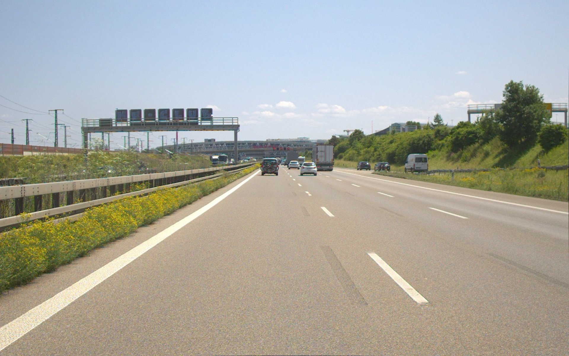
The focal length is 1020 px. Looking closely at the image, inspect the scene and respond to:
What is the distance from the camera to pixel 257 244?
727 inches

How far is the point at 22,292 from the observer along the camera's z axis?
1154 centimetres

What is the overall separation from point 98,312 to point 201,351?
93.8 inches

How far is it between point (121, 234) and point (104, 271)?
15.2 feet

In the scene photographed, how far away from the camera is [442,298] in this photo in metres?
11.4

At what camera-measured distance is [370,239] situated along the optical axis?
1973 centimetres

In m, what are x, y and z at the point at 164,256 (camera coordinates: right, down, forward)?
(-1.88, 1.30, 16.19)

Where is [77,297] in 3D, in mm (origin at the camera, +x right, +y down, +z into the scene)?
(-2270, 1352, 11247)

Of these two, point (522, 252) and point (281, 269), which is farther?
point (522, 252)

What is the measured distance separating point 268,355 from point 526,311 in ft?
11.9

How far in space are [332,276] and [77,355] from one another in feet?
19.8

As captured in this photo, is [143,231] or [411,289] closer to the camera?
[411,289]

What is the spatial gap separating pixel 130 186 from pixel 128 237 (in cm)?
764

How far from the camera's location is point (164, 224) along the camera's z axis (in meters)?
23.9

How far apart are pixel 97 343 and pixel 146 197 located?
1580 cm

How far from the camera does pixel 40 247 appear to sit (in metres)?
12.5

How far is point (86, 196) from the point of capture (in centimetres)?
2181

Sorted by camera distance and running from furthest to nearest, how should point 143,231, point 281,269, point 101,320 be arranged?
1. point 143,231
2. point 281,269
3. point 101,320

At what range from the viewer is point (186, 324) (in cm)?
942

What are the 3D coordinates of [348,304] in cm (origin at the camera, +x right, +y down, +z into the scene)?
(71, 139, 1098)

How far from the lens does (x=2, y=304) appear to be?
10647 mm

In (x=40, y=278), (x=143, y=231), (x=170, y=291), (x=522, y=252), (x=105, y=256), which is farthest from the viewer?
(x=143, y=231)

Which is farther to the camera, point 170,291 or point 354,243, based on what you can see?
point 354,243
